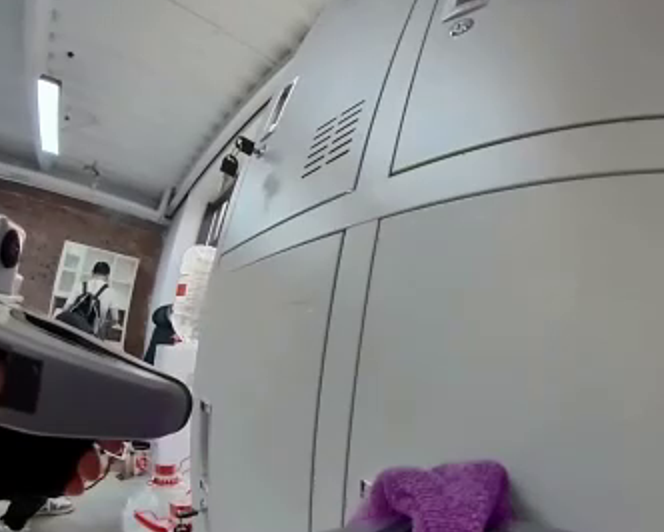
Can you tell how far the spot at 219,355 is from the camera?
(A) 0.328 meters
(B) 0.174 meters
(A)

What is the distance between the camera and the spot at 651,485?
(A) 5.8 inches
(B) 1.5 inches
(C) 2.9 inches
(B)

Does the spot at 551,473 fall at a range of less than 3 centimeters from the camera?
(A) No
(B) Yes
(A)

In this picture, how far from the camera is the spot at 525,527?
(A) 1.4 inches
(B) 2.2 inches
(B)

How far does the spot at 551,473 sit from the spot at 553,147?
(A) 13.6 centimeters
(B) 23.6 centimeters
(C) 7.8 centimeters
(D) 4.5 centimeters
(A)

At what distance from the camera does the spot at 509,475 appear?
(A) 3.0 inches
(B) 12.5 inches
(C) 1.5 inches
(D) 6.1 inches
(A)

